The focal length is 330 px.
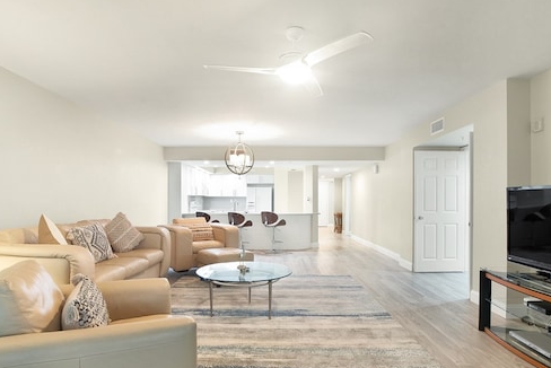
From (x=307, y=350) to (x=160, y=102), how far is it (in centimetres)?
337

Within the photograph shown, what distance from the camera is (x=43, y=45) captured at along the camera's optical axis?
2.67m

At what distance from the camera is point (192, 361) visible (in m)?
1.47

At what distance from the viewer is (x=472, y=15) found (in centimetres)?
232

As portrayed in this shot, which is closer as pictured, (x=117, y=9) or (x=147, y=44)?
(x=117, y=9)

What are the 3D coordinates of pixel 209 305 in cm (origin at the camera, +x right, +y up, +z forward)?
(-78, -144, 378)

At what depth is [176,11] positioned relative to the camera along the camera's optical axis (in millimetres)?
2215

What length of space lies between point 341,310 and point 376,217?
496 cm

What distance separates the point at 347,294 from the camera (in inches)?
168

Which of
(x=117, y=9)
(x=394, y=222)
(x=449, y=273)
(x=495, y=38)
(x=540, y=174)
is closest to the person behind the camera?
(x=117, y=9)

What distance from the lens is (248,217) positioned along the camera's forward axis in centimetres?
844

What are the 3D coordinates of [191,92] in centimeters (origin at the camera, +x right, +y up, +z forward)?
(-98, 106, 381)

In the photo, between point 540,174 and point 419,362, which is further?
point 540,174

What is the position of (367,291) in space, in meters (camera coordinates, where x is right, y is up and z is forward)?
(1.24, -1.47, 4.41)

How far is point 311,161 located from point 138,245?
4.47 m

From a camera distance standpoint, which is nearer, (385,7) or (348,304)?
(385,7)

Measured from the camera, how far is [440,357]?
2.57m

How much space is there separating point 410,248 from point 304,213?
122 inches

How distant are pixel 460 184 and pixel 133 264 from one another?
5295 mm

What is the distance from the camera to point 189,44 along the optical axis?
2666 millimetres

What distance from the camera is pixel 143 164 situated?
21.3 ft

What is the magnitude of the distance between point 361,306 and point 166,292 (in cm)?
244

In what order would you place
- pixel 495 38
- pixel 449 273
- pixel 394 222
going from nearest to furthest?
1. pixel 495 38
2. pixel 449 273
3. pixel 394 222
